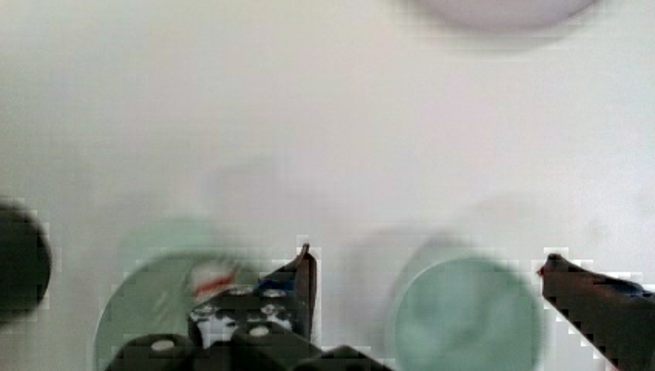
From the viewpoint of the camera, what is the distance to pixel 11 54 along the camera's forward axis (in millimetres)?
369

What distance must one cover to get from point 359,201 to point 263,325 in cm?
28.0

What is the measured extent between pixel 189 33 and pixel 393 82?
0.17 meters

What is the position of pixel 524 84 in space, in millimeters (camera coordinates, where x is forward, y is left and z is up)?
(393, -156, 79)

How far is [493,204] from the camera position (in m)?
0.39

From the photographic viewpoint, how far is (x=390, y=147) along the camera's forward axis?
38.4 cm

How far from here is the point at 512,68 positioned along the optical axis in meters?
0.39

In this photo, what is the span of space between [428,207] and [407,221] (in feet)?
0.07

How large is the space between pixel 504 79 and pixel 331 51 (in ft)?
0.47

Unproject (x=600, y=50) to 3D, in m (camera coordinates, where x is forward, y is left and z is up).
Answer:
(0.398, -0.221, 0.108)

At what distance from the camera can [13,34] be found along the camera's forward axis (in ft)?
1.21

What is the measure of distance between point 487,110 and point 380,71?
3.65 inches

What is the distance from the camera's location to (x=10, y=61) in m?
0.37

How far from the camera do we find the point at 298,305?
4.57 inches

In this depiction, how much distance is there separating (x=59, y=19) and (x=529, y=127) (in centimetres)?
38.3

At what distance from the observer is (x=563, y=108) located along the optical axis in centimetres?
39.4

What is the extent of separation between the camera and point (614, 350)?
13.0 centimetres

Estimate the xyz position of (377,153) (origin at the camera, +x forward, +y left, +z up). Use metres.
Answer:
(0.383, -0.035, 0.021)
